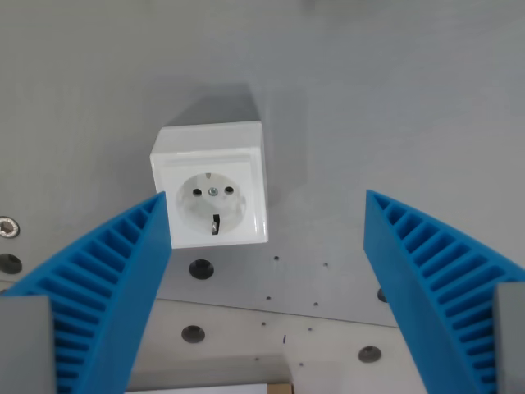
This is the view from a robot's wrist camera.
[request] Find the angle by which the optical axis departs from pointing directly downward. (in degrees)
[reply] 26 deg
